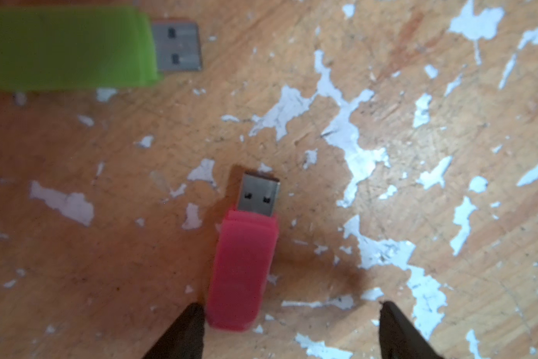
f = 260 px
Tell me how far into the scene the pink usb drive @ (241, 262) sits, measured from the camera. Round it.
It's about 8 centimetres away.
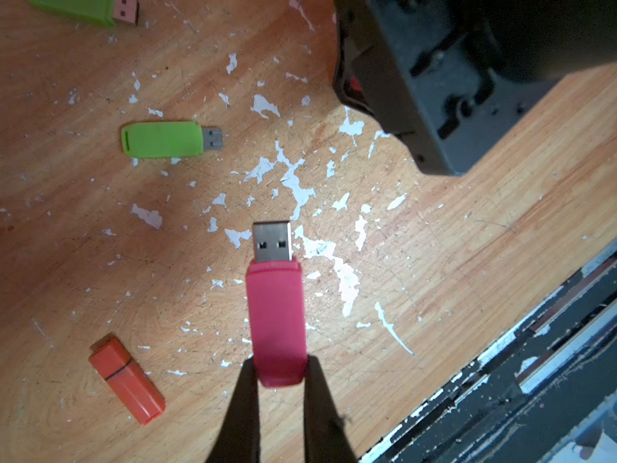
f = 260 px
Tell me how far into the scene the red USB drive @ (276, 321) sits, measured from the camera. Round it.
It's about 8 centimetres away.
